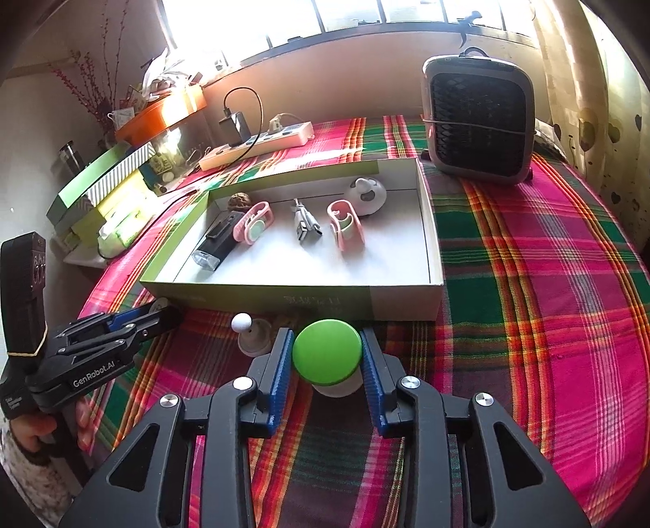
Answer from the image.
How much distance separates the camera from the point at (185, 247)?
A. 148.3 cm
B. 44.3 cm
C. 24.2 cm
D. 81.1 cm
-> C. 24.2 cm
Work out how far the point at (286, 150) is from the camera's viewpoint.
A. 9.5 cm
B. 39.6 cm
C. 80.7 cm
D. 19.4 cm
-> B. 39.6 cm
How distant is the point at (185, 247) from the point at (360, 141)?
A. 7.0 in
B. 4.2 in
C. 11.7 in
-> C. 11.7 in
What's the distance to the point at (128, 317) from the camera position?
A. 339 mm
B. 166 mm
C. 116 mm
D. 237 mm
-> B. 166 mm
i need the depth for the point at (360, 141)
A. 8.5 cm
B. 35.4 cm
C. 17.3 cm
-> B. 35.4 cm
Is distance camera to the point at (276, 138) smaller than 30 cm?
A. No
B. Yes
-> A. No
